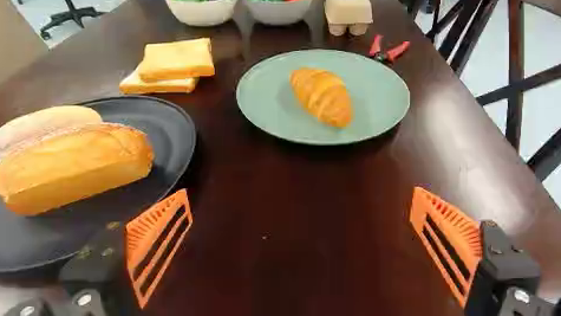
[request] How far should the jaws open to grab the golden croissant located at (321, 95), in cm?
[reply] 6.4cm.
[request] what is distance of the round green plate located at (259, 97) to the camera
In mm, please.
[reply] 429mm.
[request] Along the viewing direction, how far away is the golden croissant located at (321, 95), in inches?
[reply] 15.0in.
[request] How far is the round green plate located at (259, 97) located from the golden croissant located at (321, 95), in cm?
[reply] 10.4cm.
